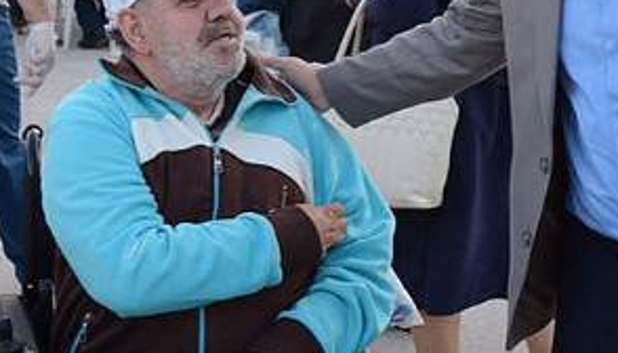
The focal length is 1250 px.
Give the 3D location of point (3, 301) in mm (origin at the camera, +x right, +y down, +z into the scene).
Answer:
(-517, 211, 2235)

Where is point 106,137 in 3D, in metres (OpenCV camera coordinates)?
(-0.33, -0.07, 2.14)

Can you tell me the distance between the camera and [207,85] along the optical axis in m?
2.21

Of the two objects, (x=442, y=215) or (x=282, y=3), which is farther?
(x=282, y=3)

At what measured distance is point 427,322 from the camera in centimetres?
322

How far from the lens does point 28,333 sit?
216cm

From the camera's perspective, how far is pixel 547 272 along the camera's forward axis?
2.14 m

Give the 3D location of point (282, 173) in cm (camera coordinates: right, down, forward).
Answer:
(-5, -1, 224)

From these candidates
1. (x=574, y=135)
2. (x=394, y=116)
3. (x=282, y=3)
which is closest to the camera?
(x=574, y=135)

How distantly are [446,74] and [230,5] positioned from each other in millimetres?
413

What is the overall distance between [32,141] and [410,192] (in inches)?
36.0

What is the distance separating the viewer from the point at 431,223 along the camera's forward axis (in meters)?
3.11

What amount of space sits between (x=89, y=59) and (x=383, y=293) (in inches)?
255

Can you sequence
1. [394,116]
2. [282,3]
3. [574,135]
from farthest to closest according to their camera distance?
[282,3] → [394,116] → [574,135]

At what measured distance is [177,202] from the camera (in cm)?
218

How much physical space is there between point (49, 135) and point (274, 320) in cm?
50

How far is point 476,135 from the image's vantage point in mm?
3036

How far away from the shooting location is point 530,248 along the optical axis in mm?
2065

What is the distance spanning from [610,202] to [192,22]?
2.61 feet

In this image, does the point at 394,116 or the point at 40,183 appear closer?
the point at 40,183

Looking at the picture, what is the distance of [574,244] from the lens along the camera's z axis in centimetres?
209

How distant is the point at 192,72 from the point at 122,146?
0.18 meters

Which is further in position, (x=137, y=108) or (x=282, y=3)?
(x=282, y=3)
